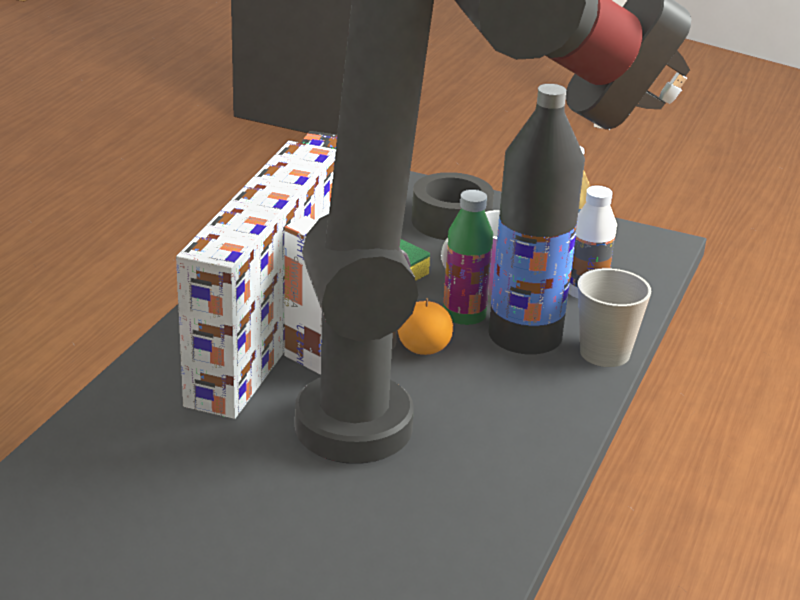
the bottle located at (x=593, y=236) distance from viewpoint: 1.64 meters
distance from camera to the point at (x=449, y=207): 1.78 meters
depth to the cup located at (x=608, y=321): 1.52 meters
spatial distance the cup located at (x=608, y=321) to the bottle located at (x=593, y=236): 0.16 meters
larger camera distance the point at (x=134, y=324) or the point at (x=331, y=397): the point at (x=134, y=324)
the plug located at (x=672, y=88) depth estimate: 1.31 meters
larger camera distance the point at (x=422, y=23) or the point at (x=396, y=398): the point at (x=396, y=398)
